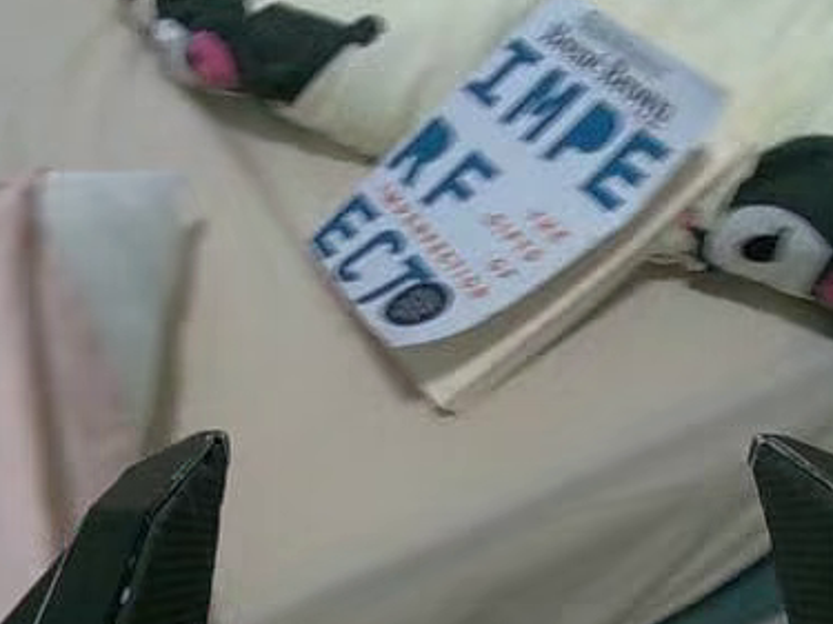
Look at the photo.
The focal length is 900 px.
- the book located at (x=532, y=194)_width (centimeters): 20.8
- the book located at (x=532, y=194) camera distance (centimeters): 46.3
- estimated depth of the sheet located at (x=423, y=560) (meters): 0.413
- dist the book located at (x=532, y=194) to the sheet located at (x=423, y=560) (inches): 7.6
